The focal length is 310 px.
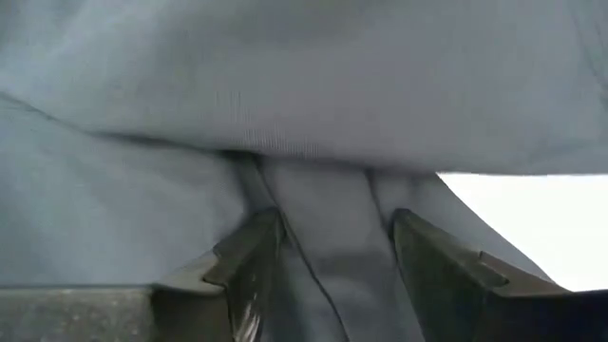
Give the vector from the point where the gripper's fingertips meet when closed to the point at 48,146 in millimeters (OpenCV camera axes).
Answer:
(-103, -28, 0)

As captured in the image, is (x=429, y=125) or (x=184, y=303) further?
(x=429, y=125)

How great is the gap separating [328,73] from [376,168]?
36 mm

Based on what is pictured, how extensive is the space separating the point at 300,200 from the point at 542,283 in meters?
0.07

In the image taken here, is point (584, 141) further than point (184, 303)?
Yes

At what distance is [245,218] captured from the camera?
105mm

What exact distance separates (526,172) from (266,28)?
0.331 ft

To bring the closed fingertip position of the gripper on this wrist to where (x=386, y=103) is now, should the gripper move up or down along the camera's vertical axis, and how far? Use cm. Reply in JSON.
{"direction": "up", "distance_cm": 4.1}

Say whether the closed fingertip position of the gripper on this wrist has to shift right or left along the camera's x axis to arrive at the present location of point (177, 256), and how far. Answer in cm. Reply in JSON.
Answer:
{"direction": "left", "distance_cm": 5.5}

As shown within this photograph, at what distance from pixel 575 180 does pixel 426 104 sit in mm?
60

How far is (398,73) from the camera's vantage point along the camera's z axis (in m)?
0.10

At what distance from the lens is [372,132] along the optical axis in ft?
0.33

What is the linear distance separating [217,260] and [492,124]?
97 millimetres

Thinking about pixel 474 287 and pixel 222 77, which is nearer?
pixel 474 287

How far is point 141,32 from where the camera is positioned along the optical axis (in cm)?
9.7

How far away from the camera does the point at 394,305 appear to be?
0.10 m

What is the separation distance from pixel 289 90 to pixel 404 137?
0.04 meters

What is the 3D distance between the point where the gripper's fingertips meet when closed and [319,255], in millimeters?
12

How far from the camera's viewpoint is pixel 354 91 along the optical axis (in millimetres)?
101

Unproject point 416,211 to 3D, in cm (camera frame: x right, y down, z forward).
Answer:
(3.9, 1.4, 10.7)

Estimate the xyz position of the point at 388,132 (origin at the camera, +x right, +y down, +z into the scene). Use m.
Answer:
(0.027, -0.013, 0.101)

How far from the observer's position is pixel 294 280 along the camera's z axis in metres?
0.10

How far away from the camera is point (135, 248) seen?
106 mm

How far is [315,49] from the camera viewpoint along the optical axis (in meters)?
0.10

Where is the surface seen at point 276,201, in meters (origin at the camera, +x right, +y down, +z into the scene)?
(-0.010, 0.010, 0.106)
